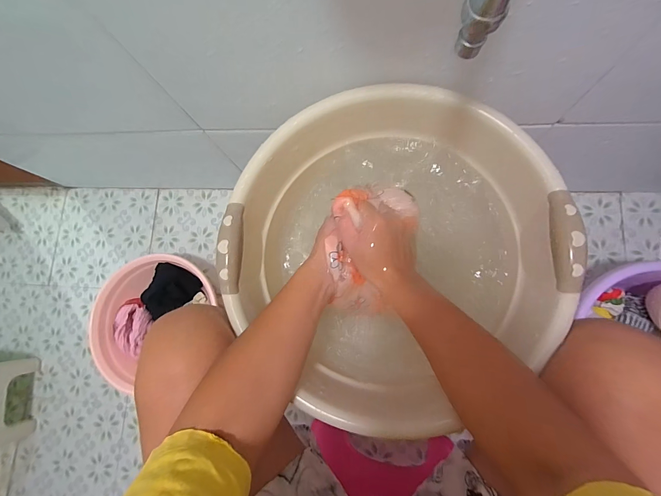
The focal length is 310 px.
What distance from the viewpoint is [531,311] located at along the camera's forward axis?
382 millimetres

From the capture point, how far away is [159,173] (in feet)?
3.45

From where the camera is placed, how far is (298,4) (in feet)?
1.05

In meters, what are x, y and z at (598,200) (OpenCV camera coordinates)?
(0.666, -0.118, 0.776)

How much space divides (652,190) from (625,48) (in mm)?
576

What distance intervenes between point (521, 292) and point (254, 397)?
0.35 m

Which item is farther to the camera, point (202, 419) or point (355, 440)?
point (355, 440)

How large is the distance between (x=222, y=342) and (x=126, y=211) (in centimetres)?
77.7

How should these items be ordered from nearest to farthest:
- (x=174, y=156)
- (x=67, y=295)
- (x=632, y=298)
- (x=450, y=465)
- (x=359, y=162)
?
(x=450, y=465), (x=359, y=162), (x=632, y=298), (x=67, y=295), (x=174, y=156)

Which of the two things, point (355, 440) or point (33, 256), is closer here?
point (355, 440)

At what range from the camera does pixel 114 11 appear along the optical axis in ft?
1.17

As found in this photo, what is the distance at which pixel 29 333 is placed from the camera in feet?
3.05

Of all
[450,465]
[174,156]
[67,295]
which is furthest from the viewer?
[174,156]

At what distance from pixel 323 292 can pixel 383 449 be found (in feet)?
1.82

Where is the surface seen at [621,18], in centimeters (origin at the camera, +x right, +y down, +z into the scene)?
(29.4, -23.2, 31.5)

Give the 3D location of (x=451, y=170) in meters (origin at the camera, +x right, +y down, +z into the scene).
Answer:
(0.179, -0.115, 0.462)

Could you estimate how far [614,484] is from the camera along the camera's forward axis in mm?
204

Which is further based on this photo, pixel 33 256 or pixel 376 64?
pixel 33 256

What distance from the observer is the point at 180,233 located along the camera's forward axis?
0.89m

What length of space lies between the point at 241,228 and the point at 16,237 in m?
1.01

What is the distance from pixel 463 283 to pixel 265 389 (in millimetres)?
308

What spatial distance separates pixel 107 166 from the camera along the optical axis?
97.8 centimetres

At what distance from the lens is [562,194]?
35.9 cm
